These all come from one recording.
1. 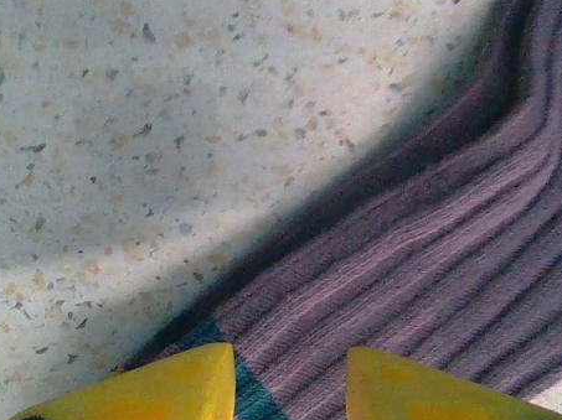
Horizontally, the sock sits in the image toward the right.
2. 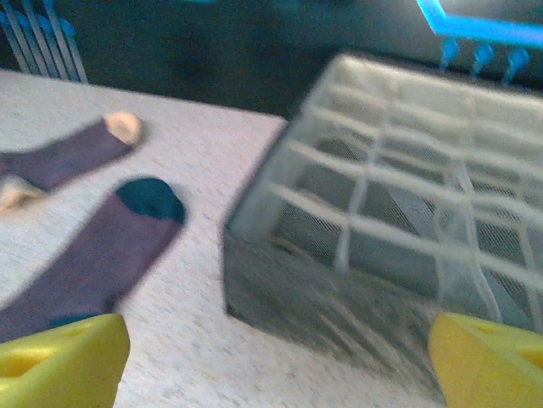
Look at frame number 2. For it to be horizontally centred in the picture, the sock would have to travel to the right.
